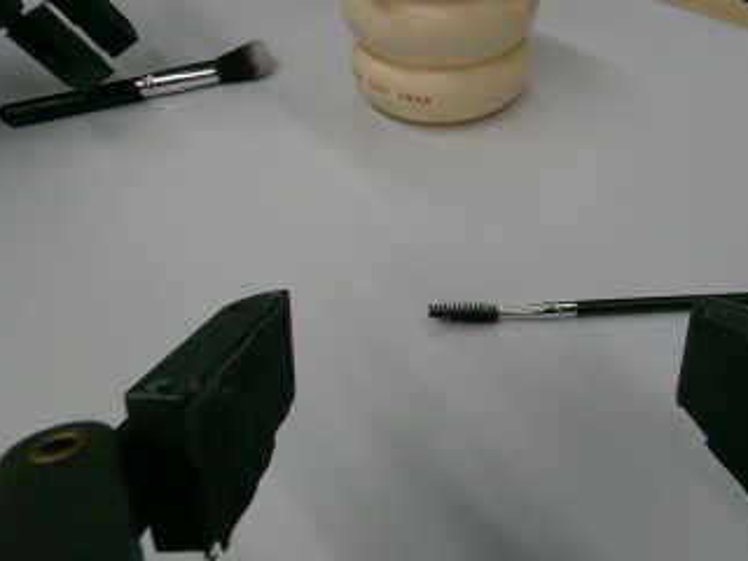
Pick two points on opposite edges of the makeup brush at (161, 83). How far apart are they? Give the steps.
Physical span: about 15.5 cm
Edge pixels: (6, 122), (269, 57)
Apparent span = sqrt((269 - 6)^2 + (122 - 57)^2) = 271 px
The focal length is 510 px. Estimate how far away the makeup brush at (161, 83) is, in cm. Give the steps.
Depth = focal length * physical span / apparent span = 510 * 15.5 / 271 = 29.2 cm
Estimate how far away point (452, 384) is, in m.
0.181
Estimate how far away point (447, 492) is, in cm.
15.8
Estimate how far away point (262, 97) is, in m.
0.306
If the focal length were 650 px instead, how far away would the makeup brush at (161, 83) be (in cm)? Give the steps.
Depth = focal length * physical span / apparent span = 650 * 15.5 / 271 = 37.2 cm
